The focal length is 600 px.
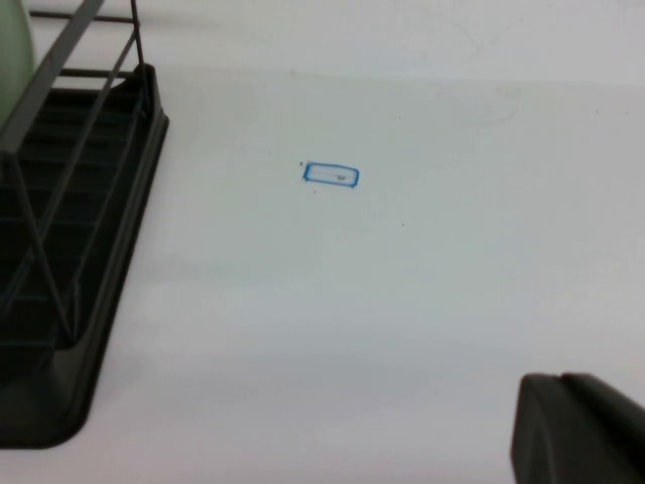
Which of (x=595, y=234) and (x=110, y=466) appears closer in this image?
(x=110, y=466)

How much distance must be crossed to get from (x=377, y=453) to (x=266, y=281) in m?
0.11

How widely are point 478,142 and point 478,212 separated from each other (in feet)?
0.26

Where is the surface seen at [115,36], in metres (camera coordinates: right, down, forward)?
(-0.153, -0.164, 0.473)

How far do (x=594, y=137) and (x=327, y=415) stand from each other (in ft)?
1.06

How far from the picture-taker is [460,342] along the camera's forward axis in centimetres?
30.7

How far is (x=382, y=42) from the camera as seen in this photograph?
48.4 cm

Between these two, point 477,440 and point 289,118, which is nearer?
point 477,440

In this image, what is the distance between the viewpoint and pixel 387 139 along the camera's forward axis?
1.435ft

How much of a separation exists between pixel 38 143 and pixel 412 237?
229 millimetres

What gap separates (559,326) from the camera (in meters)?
0.32

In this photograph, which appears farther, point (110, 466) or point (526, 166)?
point (526, 166)

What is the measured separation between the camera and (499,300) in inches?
13.01

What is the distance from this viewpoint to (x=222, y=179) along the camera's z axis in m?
0.39

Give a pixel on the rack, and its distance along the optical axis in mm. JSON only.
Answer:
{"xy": [71, 252], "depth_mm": 295}

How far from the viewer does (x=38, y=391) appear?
0.23 meters

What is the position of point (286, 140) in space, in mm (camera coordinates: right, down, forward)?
(-19, -77, 431)

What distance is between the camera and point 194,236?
1.147ft
